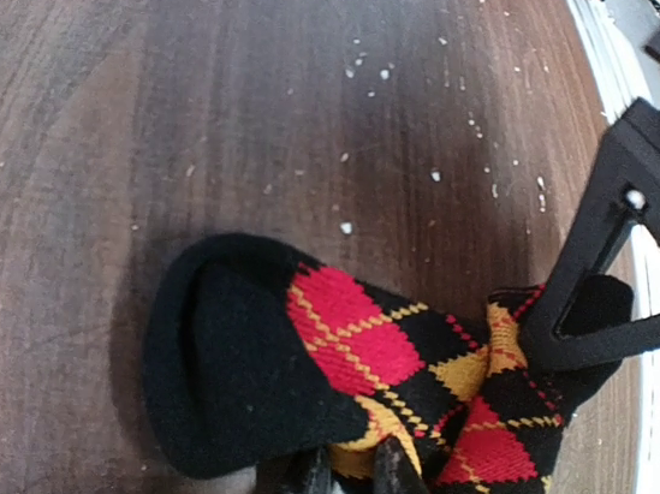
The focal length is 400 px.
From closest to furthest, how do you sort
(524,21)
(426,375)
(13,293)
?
(13,293), (426,375), (524,21)

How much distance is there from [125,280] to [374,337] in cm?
6.3

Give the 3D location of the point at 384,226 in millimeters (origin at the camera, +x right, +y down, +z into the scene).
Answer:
(16, -6, 121)

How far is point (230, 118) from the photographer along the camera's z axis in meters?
0.106

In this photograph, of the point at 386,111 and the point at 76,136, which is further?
the point at 386,111

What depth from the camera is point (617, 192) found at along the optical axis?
0.286 ft

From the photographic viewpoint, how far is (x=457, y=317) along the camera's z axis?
12.1 cm

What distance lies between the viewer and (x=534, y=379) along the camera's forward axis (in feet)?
0.359

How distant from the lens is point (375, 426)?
0.089 metres

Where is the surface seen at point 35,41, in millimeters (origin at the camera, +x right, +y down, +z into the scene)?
(-84, -57, 84)

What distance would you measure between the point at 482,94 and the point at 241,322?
0.139m

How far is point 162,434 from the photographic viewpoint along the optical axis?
0.078 m

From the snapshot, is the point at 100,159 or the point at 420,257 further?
the point at 420,257

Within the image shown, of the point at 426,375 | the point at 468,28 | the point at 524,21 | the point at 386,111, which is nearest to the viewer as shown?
the point at 426,375

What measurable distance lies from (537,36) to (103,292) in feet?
0.843

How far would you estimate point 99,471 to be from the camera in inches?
2.88

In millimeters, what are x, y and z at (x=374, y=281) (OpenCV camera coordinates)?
(13, 10, 115)

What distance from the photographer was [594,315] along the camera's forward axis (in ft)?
0.340

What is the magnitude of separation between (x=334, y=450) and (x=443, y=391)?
0.126 feet

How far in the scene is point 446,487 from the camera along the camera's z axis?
94 millimetres

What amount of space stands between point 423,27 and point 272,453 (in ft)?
0.540

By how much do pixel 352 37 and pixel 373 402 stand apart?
0.392 feet

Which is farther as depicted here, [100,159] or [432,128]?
[432,128]
